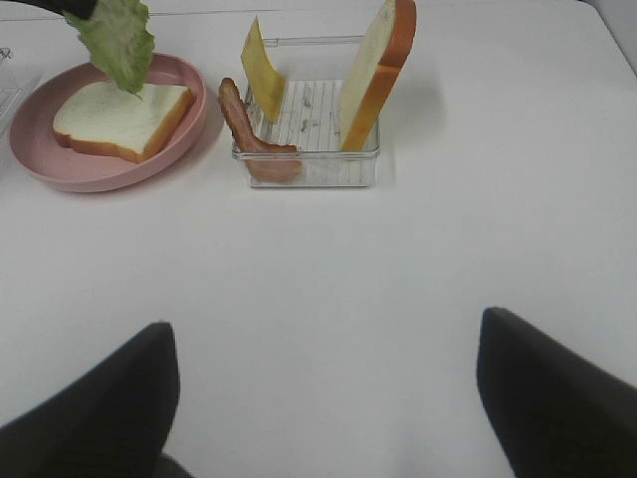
The crust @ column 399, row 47 is not as close as the bacon strip to which side edge of the photo, right or left? Format: JSON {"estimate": "left"}
Using screen coordinates where y increases downward, is the dy needed to move a cursor from the crust to the bacon strip positive or negative? Format: JSON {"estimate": "positive"}
Which direction in the camera image, left or right, would you advise sending the gripper so it ends up nearer the crust? Format: JSON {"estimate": "right"}
